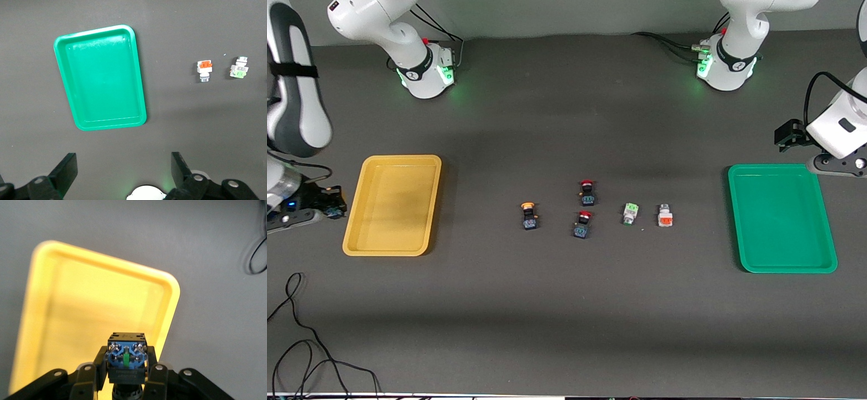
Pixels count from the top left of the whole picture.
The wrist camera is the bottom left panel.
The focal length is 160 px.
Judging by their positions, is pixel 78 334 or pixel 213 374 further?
pixel 213 374

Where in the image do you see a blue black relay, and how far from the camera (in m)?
[126,360], 0.135 m

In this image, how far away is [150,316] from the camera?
32.5 cm

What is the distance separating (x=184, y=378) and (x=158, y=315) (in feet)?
0.731

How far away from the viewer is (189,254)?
12.16 inches

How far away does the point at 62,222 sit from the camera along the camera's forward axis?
29.5cm

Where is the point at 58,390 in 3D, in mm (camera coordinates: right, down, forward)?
(-49, 58, 103)

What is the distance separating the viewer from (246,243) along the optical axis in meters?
0.307

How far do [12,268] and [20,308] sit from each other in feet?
0.256

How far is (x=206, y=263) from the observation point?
31.2cm

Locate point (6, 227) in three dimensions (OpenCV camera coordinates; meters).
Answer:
(-0.237, -0.136, 0.296)

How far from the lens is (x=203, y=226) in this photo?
0.301 metres

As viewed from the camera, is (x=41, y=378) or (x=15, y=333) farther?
(x=15, y=333)

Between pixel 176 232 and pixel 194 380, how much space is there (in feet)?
0.892

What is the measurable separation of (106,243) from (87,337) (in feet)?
0.627

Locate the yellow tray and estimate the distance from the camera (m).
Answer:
(100, 313), 0.322 m

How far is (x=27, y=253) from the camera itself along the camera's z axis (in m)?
0.304

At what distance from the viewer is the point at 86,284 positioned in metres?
0.313

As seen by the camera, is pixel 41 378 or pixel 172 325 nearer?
pixel 41 378
